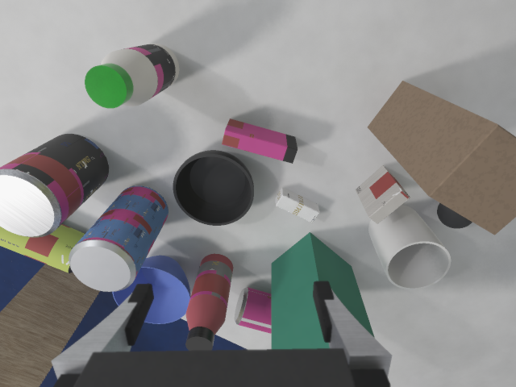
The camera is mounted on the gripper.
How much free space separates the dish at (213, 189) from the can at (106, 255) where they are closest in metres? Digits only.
0.028
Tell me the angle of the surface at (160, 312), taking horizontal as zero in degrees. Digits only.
70
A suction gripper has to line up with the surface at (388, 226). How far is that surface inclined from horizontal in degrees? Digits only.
89
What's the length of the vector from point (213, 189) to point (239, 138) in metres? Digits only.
0.097
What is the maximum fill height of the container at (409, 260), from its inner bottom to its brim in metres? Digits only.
0.071
